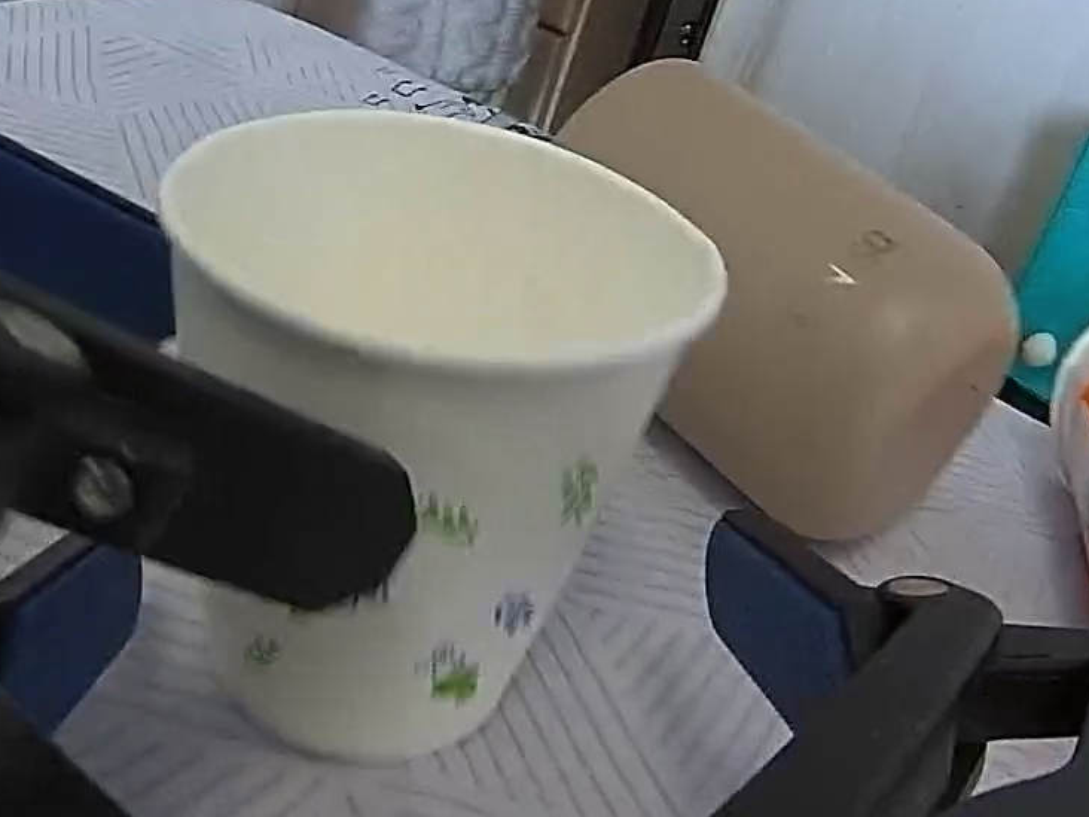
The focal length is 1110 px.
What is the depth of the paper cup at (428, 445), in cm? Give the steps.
True span ≈ 5.8 cm
Edges: (176, 304), (586, 533)
Span in the image = sqrt((586 - 176)^2 + (533 - 304)^2) = 470 px
Distance from the camera = focal length * true span / span in the image = 1110 * 5.8 / 470 = 13.7 cm
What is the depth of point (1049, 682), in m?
0.07
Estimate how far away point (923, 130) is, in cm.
85.0
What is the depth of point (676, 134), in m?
0.24
